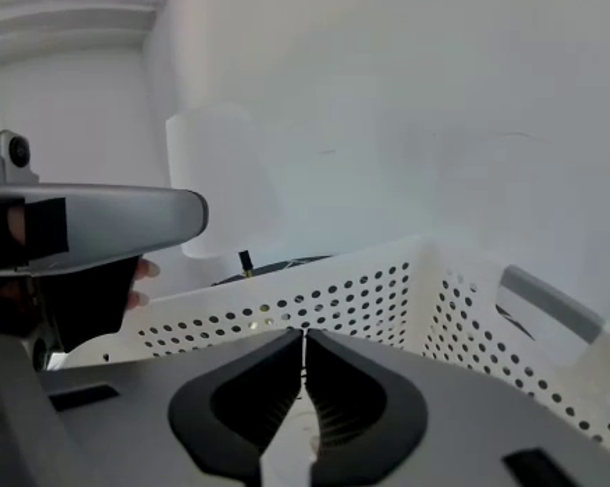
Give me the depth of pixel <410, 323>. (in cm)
around 23.8 cm

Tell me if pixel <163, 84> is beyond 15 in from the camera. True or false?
true

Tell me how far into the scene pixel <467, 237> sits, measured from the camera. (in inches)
around 15.8 in

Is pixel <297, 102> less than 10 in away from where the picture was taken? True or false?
false

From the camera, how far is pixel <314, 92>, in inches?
around 18.1 in

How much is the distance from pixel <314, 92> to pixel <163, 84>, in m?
around 1.033 m

